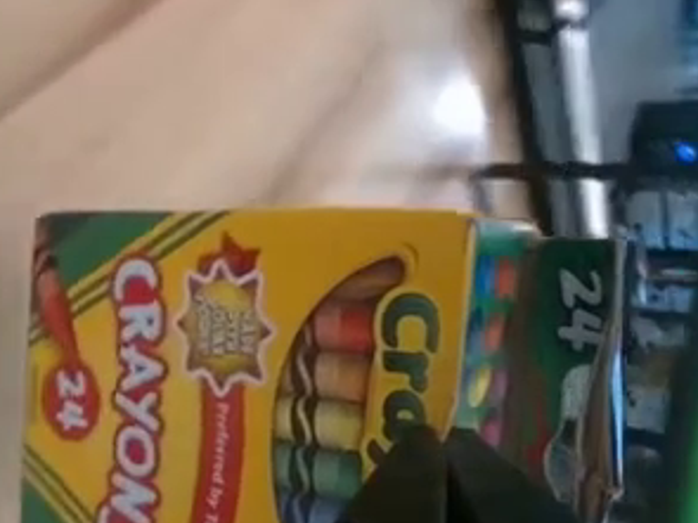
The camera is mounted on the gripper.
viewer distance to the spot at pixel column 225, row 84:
0.26 m.
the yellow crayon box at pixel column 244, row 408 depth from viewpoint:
0.13 m.
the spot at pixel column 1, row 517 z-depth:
0.18 m.
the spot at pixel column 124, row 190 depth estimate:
0.22 m.
